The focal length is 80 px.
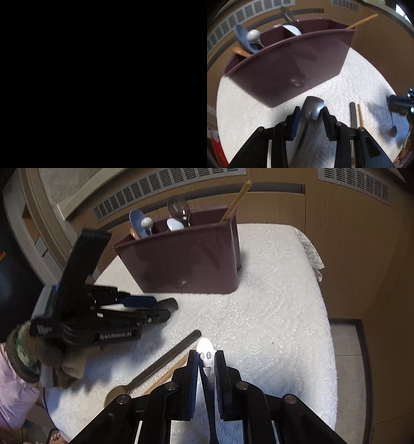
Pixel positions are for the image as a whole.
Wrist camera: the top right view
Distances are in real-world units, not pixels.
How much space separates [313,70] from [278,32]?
8.8 centimetres

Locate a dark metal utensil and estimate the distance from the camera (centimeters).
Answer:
(310,111), 11.8 centimeters

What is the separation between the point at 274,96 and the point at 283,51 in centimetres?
7.0

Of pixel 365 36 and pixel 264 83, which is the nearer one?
pixel 264 83

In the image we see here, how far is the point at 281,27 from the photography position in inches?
3.77

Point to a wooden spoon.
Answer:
[240, 52]

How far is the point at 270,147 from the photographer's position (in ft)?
0.304

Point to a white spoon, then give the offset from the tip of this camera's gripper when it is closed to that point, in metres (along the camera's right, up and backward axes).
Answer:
[292, 29], offset (-0.025, 0.114, 0.044)

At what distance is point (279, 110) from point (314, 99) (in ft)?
0.211

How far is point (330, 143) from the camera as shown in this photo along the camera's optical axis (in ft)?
0.325

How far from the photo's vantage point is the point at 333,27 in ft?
0.387

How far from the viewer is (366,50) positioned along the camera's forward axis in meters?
0.534

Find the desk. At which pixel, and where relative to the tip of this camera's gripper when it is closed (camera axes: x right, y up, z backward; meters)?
(356, 84), offset (0.099, 0.042, -0.024)

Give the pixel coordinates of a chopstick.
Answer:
(362, 21)

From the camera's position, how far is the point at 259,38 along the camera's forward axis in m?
0.081

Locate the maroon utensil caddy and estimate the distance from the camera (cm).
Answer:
(287,64), 7.7 cm

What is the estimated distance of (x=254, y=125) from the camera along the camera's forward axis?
11.2 centimetres

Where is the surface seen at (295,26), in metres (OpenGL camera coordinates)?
(-0.023, 0.090, -0.091)

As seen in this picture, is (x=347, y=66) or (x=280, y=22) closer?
(x=347, y=66)

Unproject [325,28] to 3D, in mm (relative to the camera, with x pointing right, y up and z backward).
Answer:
(30, 122, -130)

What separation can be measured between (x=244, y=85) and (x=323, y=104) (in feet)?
0.374

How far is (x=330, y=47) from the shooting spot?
8.6 cm

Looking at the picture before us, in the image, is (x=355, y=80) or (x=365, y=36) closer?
(x=355, y=80)
